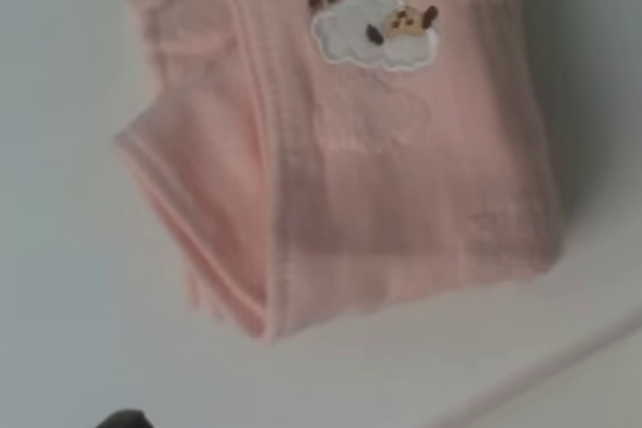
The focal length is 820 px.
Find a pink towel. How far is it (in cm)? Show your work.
Location: (335, 153)
Endpoints: (122, 150), (530, 86)
Apparent size = √((530 − 122)² + (150 − 86)²) = 413 px
Real size ≈ 12.7 cm
Distance from the camera = focal length × real size / apparent size = 820 × 12.7 / 413 = 25.2 cm
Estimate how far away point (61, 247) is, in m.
0.294
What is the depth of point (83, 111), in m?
0.295
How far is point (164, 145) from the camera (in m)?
0.254
